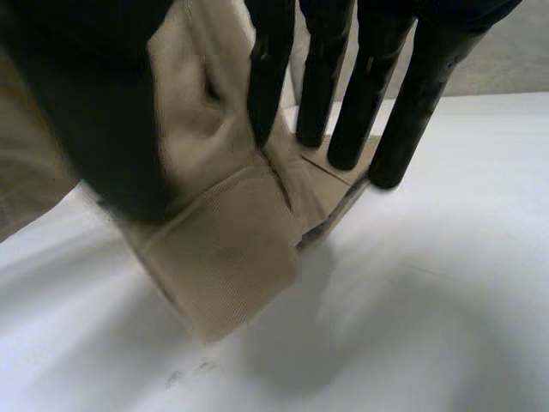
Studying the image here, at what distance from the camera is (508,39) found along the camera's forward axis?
553 mm

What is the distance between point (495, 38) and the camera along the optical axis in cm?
56.4

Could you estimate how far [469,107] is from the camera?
555mm

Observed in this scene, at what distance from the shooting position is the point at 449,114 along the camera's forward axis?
1.810 ft

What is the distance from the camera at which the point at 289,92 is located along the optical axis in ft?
2.940

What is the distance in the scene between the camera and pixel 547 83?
1.775ft

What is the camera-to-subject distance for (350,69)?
2.551 feet

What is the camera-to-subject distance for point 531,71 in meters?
0.549

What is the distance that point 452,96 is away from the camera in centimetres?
64.2
